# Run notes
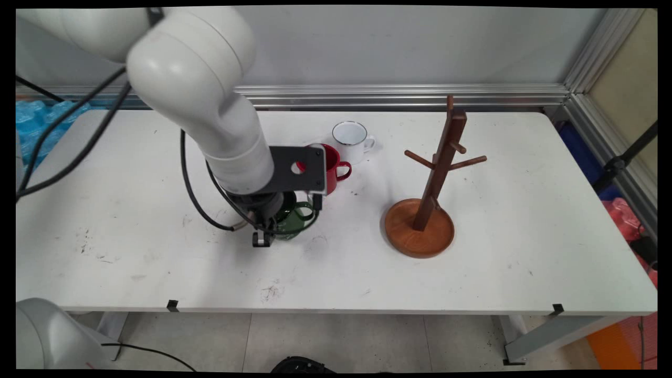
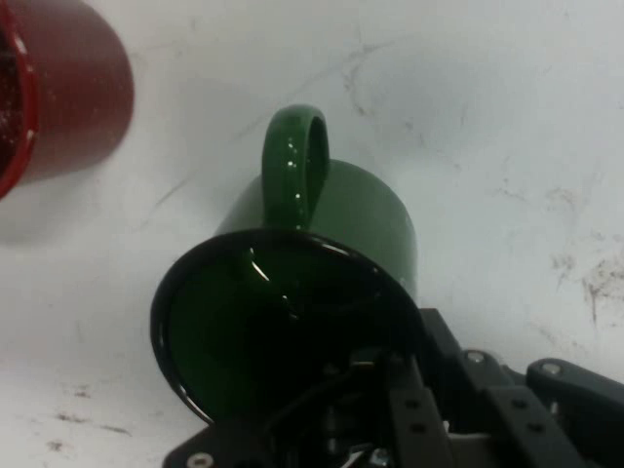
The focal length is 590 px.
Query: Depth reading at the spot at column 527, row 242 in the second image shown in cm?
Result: About 29.0 centimeters
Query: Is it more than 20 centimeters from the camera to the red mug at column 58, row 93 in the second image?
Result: Yes
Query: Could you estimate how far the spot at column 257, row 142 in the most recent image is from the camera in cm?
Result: About 30.4 centimeters
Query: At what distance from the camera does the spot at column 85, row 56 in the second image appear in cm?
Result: About 26.7 centimeters
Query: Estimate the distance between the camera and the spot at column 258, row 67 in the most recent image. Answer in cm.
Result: About 29.5 centimeters
